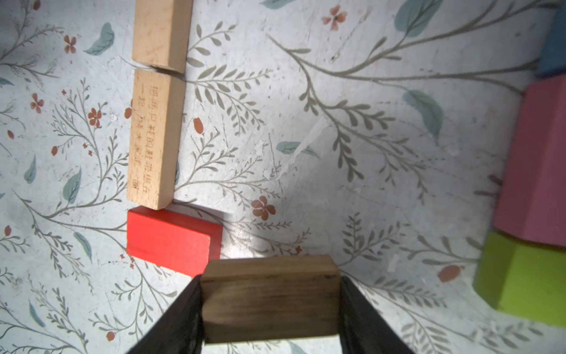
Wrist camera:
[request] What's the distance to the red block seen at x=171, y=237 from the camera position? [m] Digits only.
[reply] 0.122
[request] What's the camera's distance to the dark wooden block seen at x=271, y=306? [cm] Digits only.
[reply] 7.7
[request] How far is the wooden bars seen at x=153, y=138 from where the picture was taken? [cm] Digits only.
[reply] 11.7
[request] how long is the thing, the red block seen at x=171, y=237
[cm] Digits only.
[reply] 6.2
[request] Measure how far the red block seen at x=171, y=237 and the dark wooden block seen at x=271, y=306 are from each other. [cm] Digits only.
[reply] 7.8
